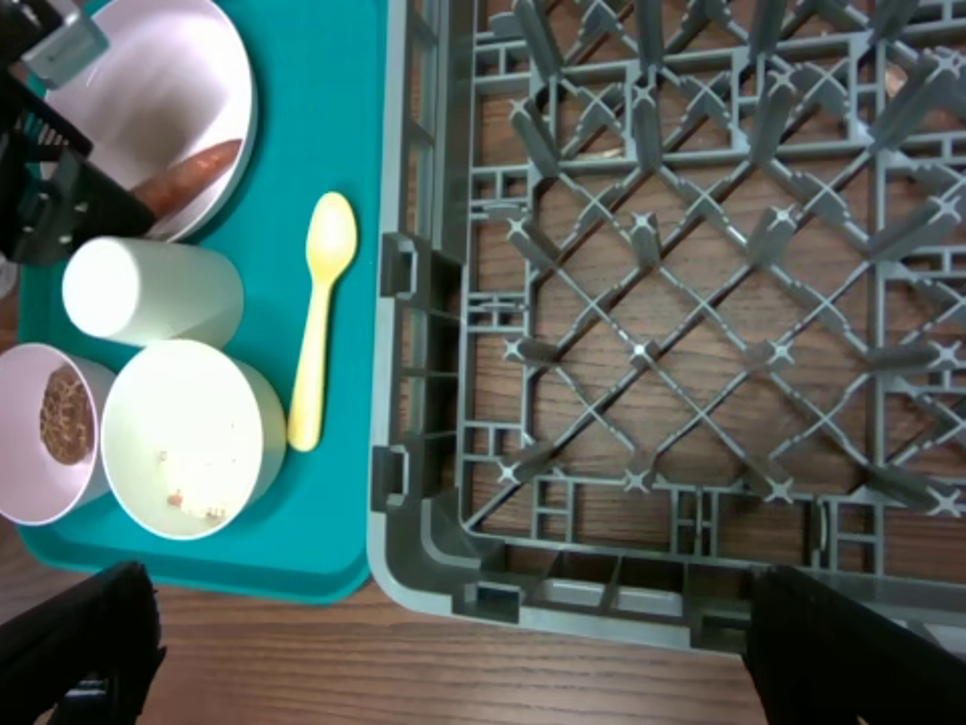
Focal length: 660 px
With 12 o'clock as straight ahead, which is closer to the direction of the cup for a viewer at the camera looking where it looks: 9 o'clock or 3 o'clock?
9 o'clock
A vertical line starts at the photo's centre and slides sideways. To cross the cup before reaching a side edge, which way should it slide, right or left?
Left
